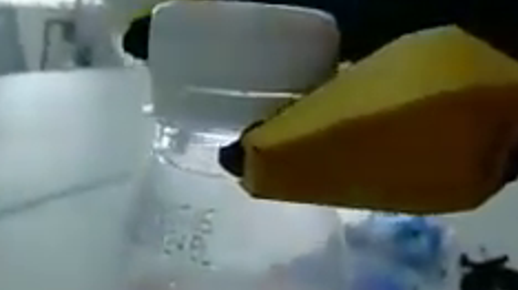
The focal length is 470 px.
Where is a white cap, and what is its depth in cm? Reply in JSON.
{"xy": [231, 60], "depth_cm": 7.5}
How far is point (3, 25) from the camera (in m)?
1.534
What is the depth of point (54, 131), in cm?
62.9
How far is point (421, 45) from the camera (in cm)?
7.1
